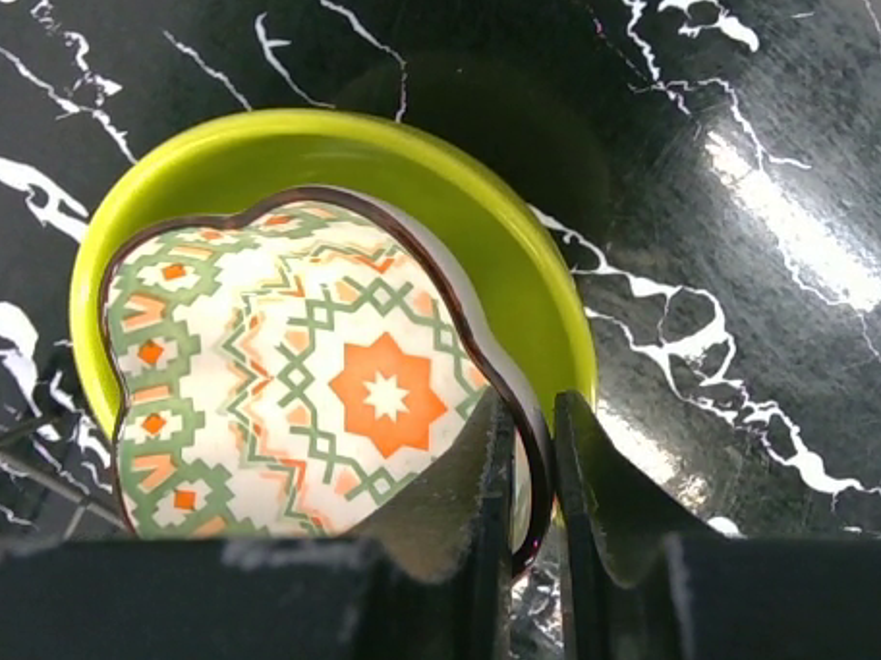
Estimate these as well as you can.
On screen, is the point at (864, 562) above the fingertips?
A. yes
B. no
B
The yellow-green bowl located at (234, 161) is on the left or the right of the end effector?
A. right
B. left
B
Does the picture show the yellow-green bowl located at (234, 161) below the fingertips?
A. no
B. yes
A
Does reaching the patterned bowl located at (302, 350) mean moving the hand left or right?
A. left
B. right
A
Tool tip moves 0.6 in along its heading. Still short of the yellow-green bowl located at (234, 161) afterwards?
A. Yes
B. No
A
